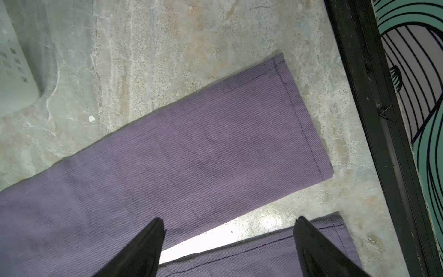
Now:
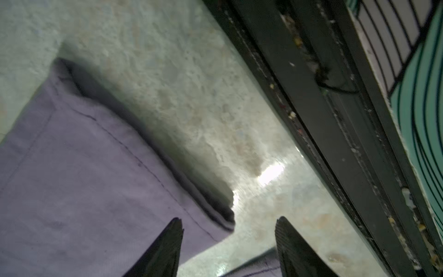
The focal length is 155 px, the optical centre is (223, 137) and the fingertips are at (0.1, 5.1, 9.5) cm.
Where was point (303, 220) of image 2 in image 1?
[358, 196]
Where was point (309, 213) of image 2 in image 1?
[363, 191]
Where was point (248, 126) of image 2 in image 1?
[344, 119]
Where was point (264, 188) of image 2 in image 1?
[340, 161]
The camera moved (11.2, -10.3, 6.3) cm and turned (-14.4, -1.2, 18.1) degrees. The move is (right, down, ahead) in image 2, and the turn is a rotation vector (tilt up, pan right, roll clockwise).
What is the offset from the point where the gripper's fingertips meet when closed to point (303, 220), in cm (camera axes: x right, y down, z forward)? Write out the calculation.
Match in image 1: (358, 196)
Lens distortion: small
With the camera's turn undone = (358, 196) rotated by (14.4, 1.2, -18.1) degrees = (365, 112)
Disparity in y = 112 - 220 = -108 px
Pixels from centre = 112 - 137 = -25 px
Depth = (focal length * move down - pixels from centre * move ahead) / disparity = (155 * (-10.3) - (-25) * 6.3) / (-108) = (-1596.5 - (-157.5)) / (-108) = -1439 / (-108) = 13.3 cm
Right of the camera: about 6.9 cm
Down from the camera: about 6.7 cm
From the fingertips = (right, down, depth) - fingertips = (6.9, 6.7, 13.3) - (0.1, 5.1, 9.5) = (6.8, 1.6, 3.8) cm
If I closed now, would that point be between the fingertips? no
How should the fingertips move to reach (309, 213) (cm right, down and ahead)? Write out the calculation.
Match in image 1: (363, 191)
Lens distortion: small
With the camera's turn undone = (363, 191) rotated by (14.4, 1.2, -18.1) degrees = (370, 106)
Disparity in y = 106 - 213 = -107 px
Pixels from centre = 106 - 137 = -31 px
Depth = (focal length * move down - pixels from centre * move ahead) / disparity = (155 * (-10.3) - (-31) * 6.3) / (-107) = (-1596.5 - (-195.3)) / (-107) = -1401.2 / (-107) = 13.1 cm
Right of the camera: about 7.3 cm
Down from the camera: about 6.0 cm
From the fingertips = (right, down, depth) - fingertips = (7.3, 6.0, 13.1) - (0.1, 5.1, 9.5) = (7.2, 0.9, 3.6) cm
If I closed now, would that point be between the fingertips? no
